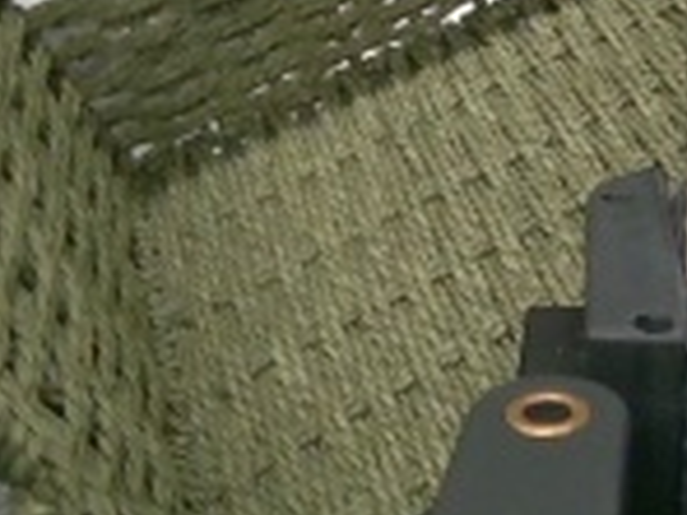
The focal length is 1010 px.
(1) How far from the surface at (39, 81) is the surface at (461, 155)?
Solution: about 111 mm
(2) Depth order question: does the surface at (280, 62) come after the surface at (53, 299) going away from the camera?
Solution: yes
(3) Pick the farther one: the surface at (113, 359) or the surface at (461, 155).
Solution: the surface at (461, 155)
(4) Where along the depth axis is the surface at (531, 136), counting from the camera?
Solution: about 287 mm
(5) As seen in the photo, which lies farther from the camera: the surface at (39, 81) or the surface at (276, 118)?
Solution: the surface at (276, 118)
(6) Taking depth into account, what's the distance between the surface at (531, 136) and the surface at (53, 299)?
Solution: about 132 mm
(7) How far off is the surface at (280, 62) from the surface at (113, 359)?
Solution: about 109 mm
